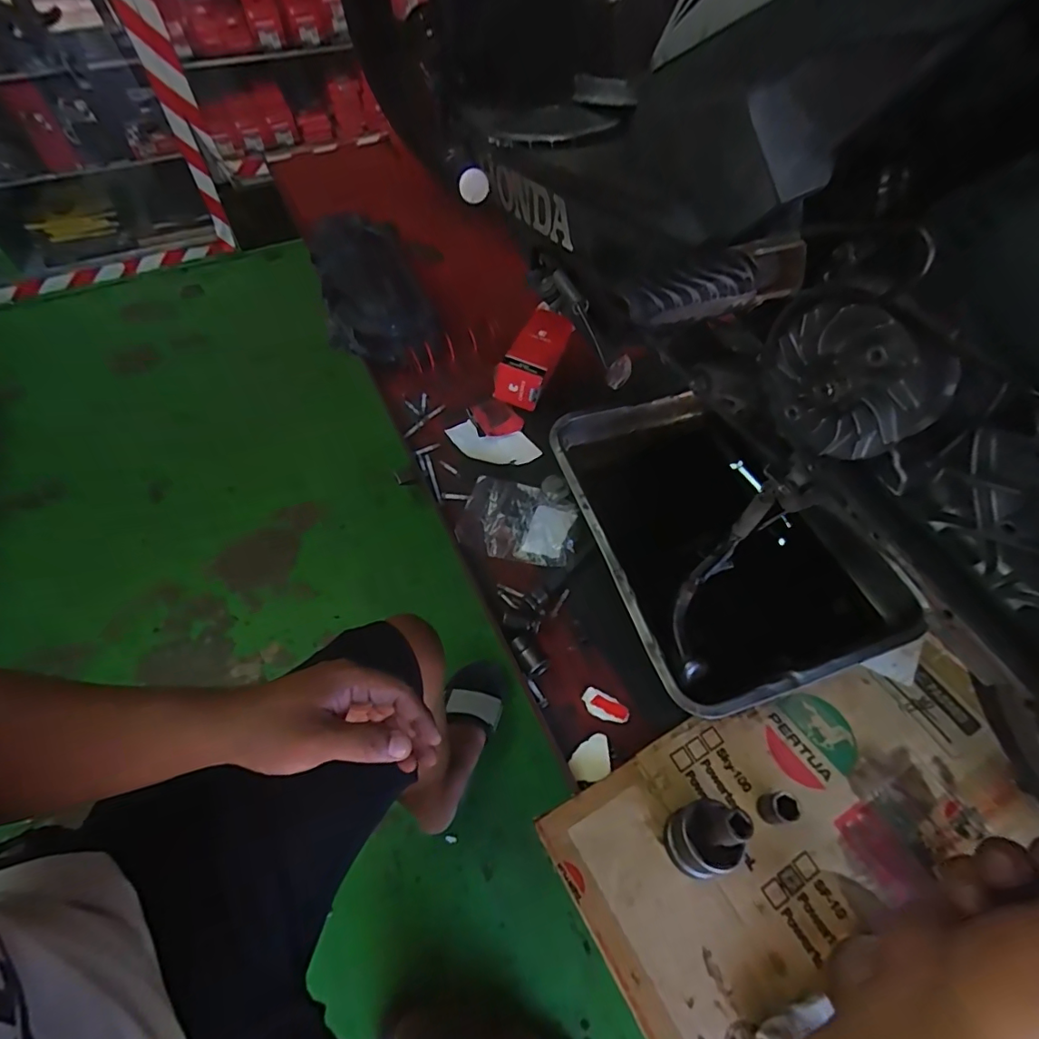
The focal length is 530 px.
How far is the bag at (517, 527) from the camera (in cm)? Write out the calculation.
Endpoints: (456, 523), (576, 523)
Actual size: about 14.9 cm
Apparent size = 576 - 456 = 120 px
Depth = focal length * actual size / apparent size = 530 * 14.9 / 120 = 65.8 cm
